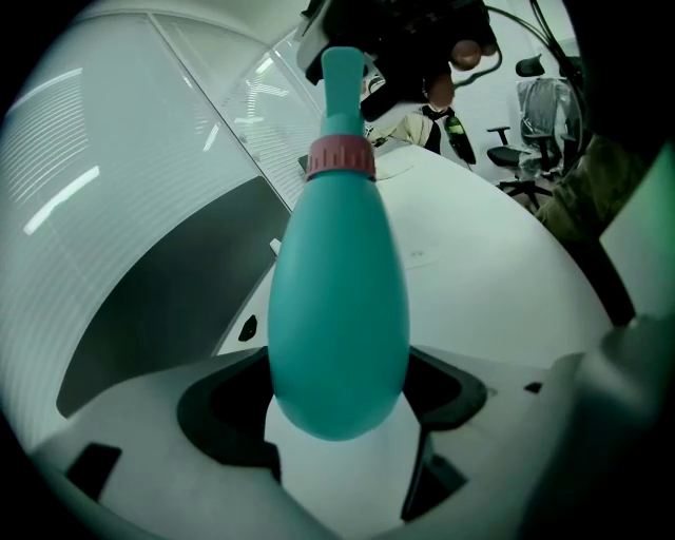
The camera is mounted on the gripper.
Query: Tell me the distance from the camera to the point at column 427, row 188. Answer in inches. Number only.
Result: 12.7
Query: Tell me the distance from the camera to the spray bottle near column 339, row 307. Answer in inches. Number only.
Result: 2.4
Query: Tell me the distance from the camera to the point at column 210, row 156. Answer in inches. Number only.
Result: 14.1
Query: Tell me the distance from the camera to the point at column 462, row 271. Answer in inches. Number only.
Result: 5.8
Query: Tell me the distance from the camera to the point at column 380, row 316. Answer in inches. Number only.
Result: 2.5
